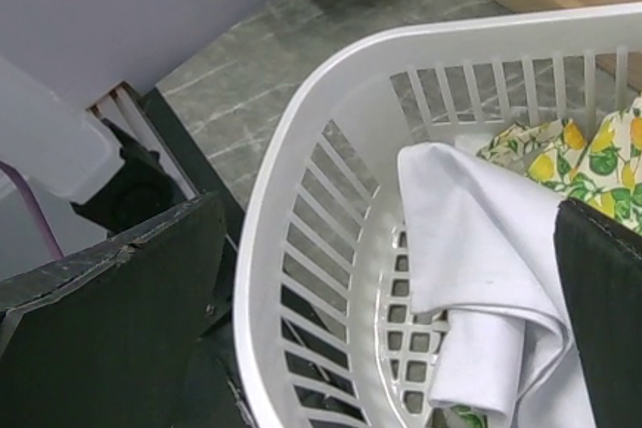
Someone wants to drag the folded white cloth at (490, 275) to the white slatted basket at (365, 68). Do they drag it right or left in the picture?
left
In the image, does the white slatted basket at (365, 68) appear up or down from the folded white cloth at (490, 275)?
up
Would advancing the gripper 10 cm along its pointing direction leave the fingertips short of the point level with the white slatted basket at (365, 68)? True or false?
true
